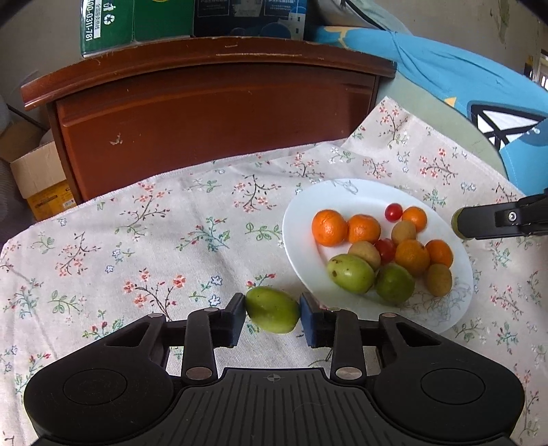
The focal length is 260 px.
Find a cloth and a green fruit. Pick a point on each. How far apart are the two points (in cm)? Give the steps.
Cloth: at (136, 240), depth ~ 21.7 cm
Green fruit: at (272, 309), depth ~ 13.8 cm
Offset across the image ~ 13.4 cm
Depth offset = 21.7 - 13.8 = 7.9 cm
Distance = sqrt(offset across the image**2 + depth offset**2) = sqrt(13.4**2 + 7.9**2) = 15.6 cm
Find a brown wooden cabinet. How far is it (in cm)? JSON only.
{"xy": [212, 113], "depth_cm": 26.1}
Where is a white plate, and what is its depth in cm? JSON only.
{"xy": [298, 219], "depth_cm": 23.9}
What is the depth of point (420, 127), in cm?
30.8
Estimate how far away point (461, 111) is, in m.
0.241
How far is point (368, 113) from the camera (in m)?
0.371
